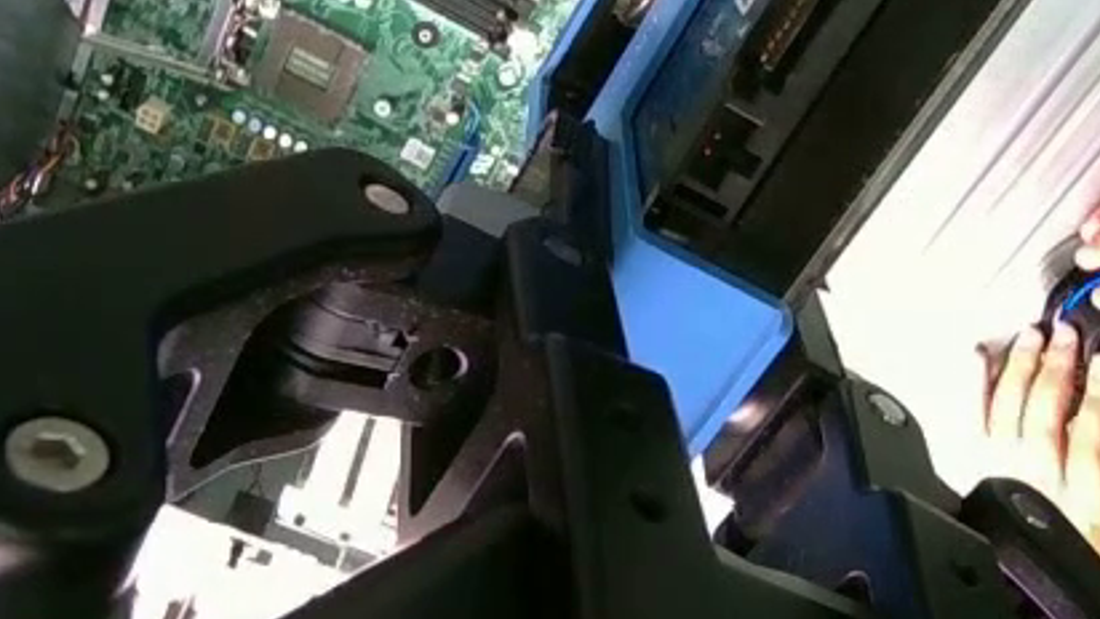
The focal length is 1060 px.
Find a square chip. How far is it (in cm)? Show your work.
Position in the image: (308, 68)
Edge pixels: (266, 46), (354, 90)
Span in the image = sqrt((354 - 266)^2 + (90 - 46)^2) = 98 px
Physical span: about 4.1 cm
Depth = focal length * physical span / span in the image = 1060 * 4.1 / 98 = 44.3 cm
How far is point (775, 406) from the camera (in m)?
0.134
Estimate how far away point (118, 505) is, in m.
0.065
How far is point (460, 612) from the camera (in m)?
0.075
